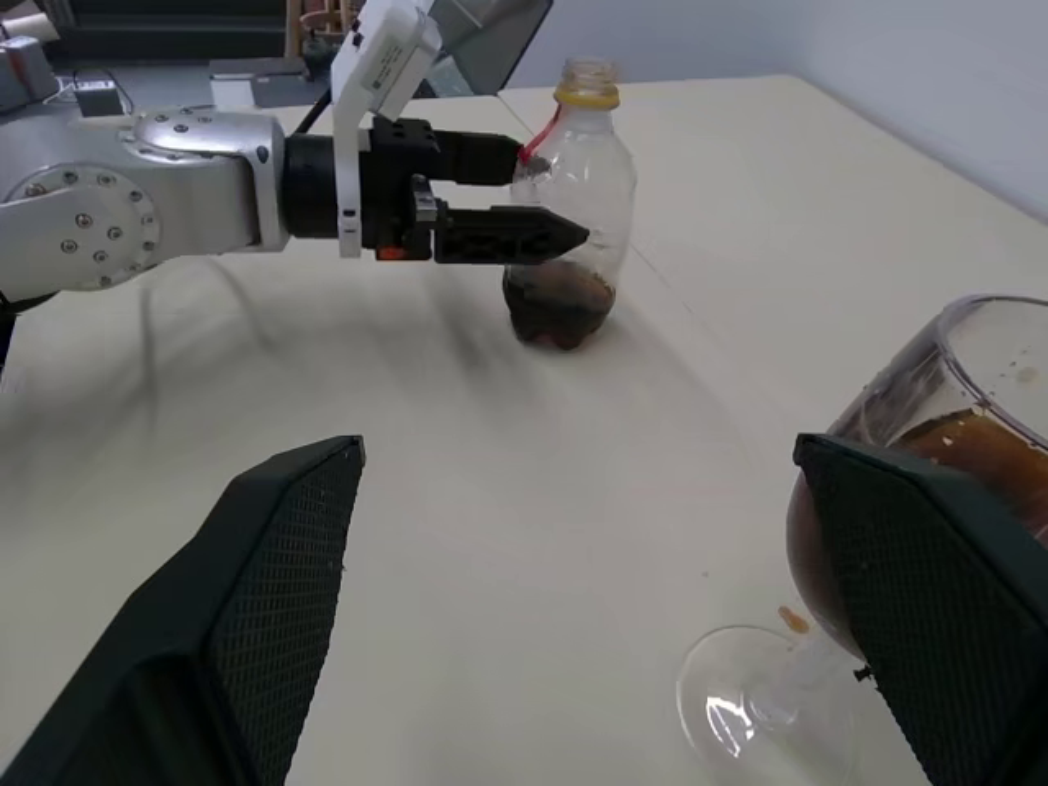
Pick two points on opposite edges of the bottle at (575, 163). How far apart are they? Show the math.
Real size: about 15.5 cm
Opposite edges: (556, 347), (587, 60)
Size in pixels = sqrt((587 - 556)^2 + (347 - 60)^2) = 289 px
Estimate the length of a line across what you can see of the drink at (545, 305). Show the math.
Real size: about 6.1 cm
Opposite edges: (508, 305), (611, 305)
Size in pixels = 611 - 508 = 103 px
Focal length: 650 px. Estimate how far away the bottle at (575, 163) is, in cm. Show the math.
Distance = focal length * real size / size in pixels = 650 * 15.5 / 289 = 34.9 cm
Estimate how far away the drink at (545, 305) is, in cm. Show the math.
Distance = focal length * real size / size in pixels = 650 * 6.1 / 103 = 38.5 cm
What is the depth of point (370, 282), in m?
0.428
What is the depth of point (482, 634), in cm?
26.4
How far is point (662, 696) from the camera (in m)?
0.254
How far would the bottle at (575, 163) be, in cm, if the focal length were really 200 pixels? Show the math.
Distance = focal length * real size / size in pixels = 200 * 15.5 / 289 = 10.7 cm
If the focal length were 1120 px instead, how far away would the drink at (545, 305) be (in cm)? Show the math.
Distance = focal length * real size / size in pixels = 1120 * 6.1 / 103 = 66.3 cm
